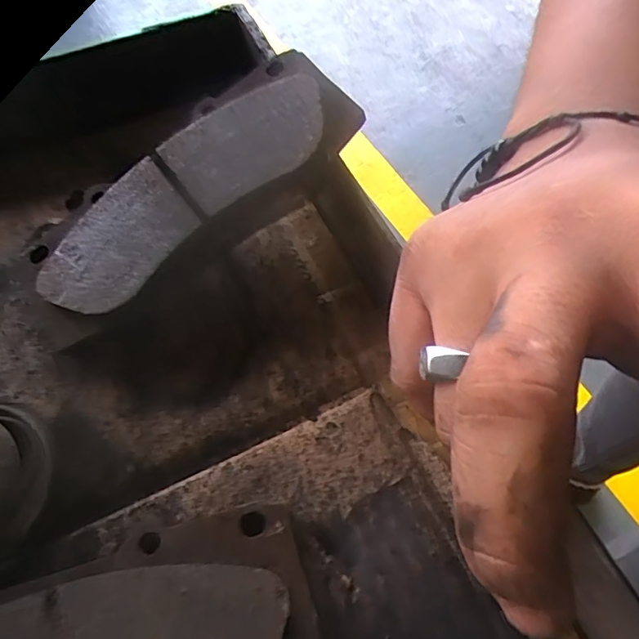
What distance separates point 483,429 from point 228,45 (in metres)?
0.222

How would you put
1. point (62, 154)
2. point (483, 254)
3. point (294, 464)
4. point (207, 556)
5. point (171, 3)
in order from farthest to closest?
point (171, 3) → point (62, 154) → point (294, 464) → point (207, 556) → point (483, 254)

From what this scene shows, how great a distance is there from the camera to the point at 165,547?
0.526ft

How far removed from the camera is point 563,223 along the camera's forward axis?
11.4 centimetres

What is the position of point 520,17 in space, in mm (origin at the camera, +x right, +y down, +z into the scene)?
(642, -962, 1656)

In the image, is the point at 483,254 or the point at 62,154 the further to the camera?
the point at 62,154

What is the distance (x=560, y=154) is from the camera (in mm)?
160

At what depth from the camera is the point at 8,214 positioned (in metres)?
0.224

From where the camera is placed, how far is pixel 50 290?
191mm

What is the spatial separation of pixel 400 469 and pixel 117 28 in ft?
7.847

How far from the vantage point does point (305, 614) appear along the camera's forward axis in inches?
6.01

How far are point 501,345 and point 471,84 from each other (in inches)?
61.42

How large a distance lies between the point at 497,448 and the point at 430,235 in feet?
0.238

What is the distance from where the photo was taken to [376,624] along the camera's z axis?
15.8 centimetres

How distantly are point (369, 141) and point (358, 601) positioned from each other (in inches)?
54.25

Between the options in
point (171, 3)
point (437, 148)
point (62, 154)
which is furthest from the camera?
point (171, 3)

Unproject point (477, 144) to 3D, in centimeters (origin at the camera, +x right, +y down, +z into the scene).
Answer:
(43.9, -48.6, 144.2)

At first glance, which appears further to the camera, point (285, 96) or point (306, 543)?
point (285, 96)

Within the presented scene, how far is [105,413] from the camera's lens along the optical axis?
18.6 cm

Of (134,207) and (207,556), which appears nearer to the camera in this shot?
(207,556)

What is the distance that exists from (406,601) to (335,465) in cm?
4.6

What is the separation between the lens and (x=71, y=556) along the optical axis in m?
0.167

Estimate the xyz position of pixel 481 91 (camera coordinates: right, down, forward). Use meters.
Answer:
(0.453, -0.638, 1.453)
